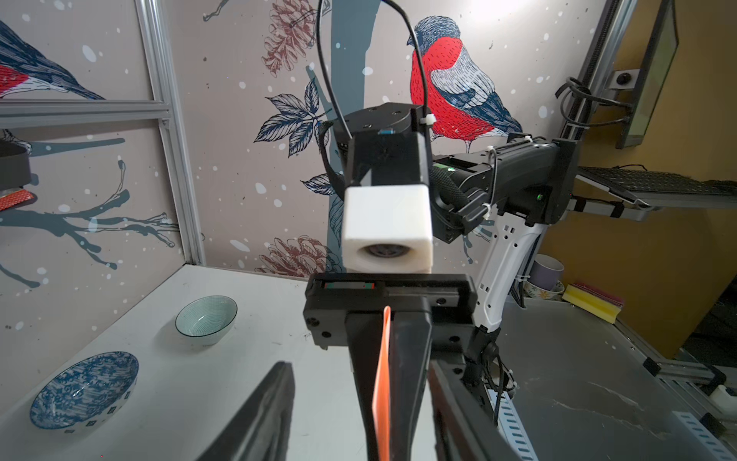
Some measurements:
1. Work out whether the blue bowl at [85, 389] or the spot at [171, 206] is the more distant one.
spot at [171, 206]
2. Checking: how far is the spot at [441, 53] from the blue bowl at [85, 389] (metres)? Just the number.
0.919
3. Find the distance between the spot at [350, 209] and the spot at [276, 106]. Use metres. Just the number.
0.678
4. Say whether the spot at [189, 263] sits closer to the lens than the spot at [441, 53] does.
No.
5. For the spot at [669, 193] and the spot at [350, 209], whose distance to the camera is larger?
spot at [669, 193]
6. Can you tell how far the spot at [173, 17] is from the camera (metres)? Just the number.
0.604
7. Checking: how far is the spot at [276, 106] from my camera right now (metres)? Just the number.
0.665
